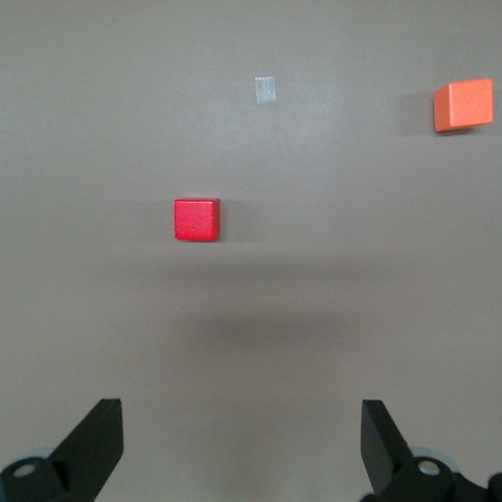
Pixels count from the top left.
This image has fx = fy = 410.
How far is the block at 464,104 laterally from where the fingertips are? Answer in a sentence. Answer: The sideways correction needed to align the end effector with the block at 464,104 is 234mm right.
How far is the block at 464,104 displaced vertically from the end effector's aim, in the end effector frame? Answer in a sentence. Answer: Viewed through the wrist-mounted camera, the block at 464,104 is displaced vertically from the gripper's boresight by 209mm up.
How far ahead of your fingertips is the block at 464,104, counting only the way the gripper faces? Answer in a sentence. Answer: Counting only the direction the gripper points, the block at 464,104 is ahead of the jaw tips by 315mm.
